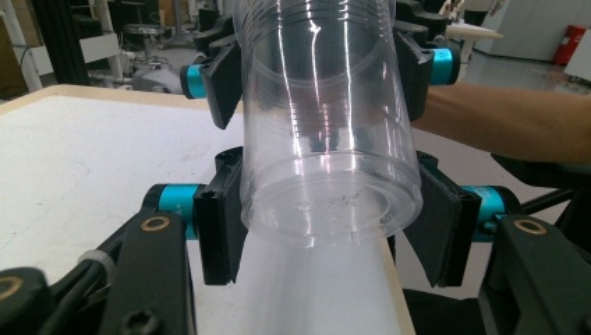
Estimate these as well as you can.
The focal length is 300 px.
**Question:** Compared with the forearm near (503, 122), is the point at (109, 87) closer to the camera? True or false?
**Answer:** false

